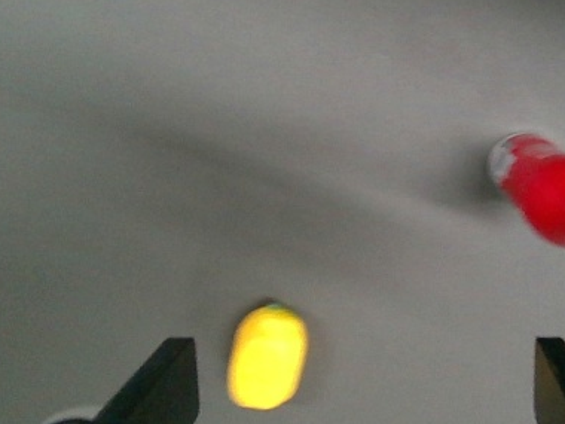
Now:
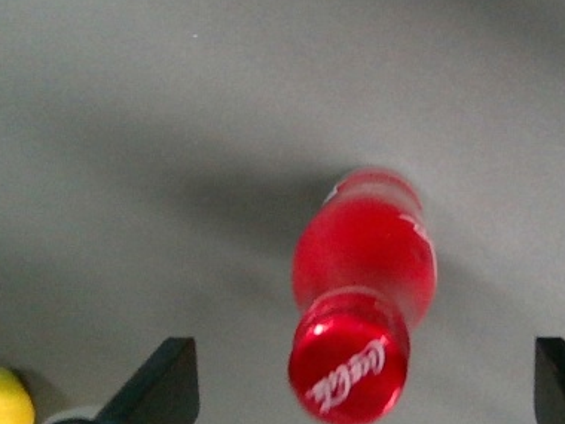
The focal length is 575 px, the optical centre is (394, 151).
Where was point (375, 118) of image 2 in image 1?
[515, 96]
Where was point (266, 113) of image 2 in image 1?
[439, 102]
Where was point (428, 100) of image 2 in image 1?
[551, 79]
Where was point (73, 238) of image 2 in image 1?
[312, 205]
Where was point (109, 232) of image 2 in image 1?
[337, 198]
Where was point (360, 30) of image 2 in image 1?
[500, 35]
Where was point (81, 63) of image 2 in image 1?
[305, 82]
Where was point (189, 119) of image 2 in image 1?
[385, 112]
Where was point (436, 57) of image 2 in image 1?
[554, 48]
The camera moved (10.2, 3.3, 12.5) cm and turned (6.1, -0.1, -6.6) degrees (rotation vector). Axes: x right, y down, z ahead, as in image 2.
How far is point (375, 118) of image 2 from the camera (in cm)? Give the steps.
Same point in image 1: (515, 96)
Lens distortion: small
Without the rotation = (515, 96) rotated by (-6.1, 0.1, 6.6) degrees = (518, 172)
Disparity in x = 518 - 375 = 143 px
Pixels from centre = 518 - 394 = 124 px
Depth = (focal length × move right - pixels from centre × move ahead) / disparity = (575 × 10.2 - 124 × 12.5) / 143 = (5865 - 1550) / 143 = 4315 / 143 = 30.2 cm
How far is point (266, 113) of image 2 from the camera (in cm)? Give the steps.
Same point in image 1: (439, 102)
Lens distortion: small
Without the rotation = (439, 102) rotated by (-6.1, 0.1, 6.6) degrees = (442, 169)
Disparity in x = 442 - 266 = 176 px
Pixels from centre = 442 - 394 = 48 px
Depth = (focal length × move right - pixels from centre × move ahead) / disparity = (575 × 10.2 - 48 × 12.5) / 176 = (5865 - 600) / 176 = 5265 / 176 = 29.9 cm
